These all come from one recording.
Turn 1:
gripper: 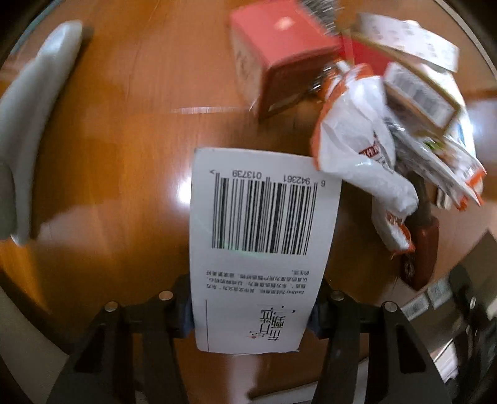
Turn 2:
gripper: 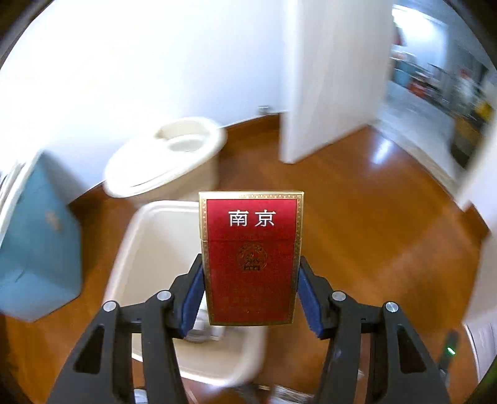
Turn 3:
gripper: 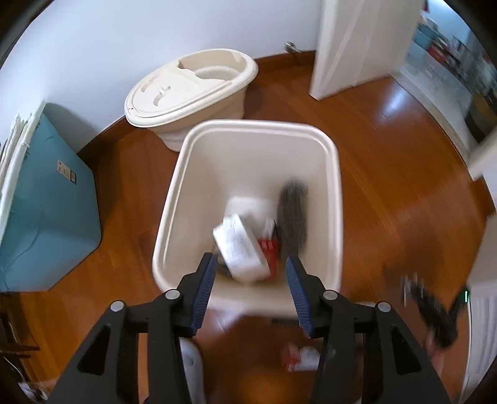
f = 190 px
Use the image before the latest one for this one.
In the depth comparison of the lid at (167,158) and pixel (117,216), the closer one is the lid at (167,158).
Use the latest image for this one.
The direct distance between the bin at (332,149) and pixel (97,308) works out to 0.74 meters.
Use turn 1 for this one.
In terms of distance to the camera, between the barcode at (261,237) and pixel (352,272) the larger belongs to pixel (352,272).
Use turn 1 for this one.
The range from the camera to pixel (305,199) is 0.07 meters.
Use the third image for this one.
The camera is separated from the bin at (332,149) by 0.26 meters.
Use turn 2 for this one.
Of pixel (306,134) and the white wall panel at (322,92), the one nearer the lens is the white wall panel at (322,92).
